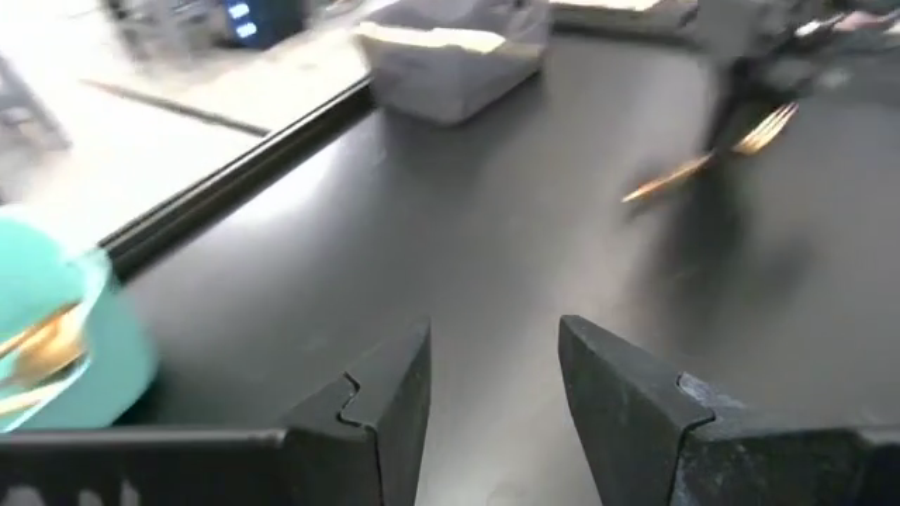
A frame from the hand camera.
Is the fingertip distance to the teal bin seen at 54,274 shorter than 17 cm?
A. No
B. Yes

A

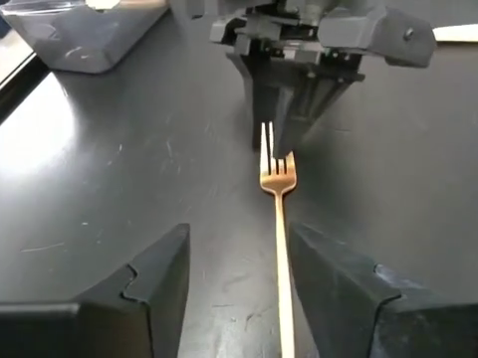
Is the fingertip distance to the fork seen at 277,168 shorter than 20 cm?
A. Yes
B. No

A

